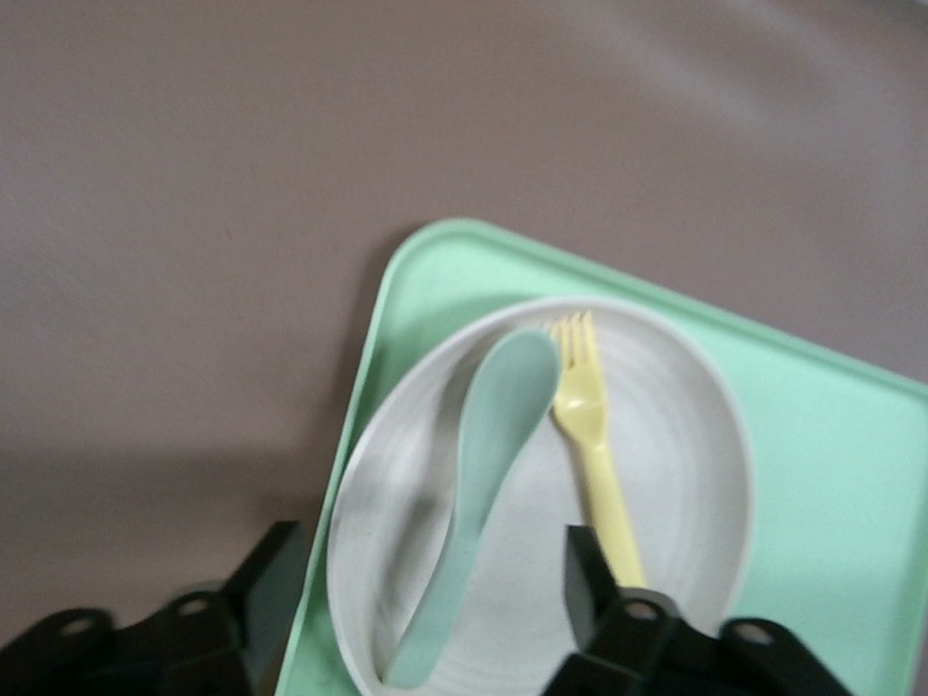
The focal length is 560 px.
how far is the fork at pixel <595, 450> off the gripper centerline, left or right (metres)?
right by 0.067 metres
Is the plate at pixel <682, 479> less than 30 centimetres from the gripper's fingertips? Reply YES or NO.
YES
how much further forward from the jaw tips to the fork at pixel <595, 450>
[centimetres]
around 8.8 centimetres
